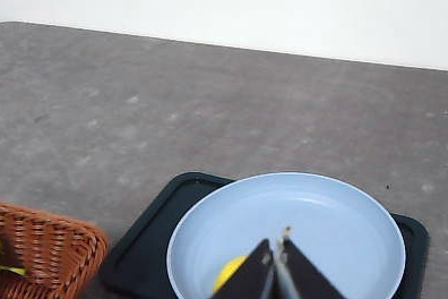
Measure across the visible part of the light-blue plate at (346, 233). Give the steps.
Real span ≈ 19.6 cm
Edge pixels: (171, 239), (403, 246)
Apparent span = √((403 - 171)² + (246 - 239)²) = 232 px
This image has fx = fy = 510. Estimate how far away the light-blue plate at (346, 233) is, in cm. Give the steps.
Depth = focal length · real span / apparent span = 510 · 19.6 / 232 = 43.1 cm
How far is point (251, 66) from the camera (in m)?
0.781
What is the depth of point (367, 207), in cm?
46.8
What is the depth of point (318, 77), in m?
0.741
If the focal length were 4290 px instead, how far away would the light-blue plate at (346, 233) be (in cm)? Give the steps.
Depth = focal length · real span / apparent span = 4290 · 19.6 / 232 = 362.4 cm
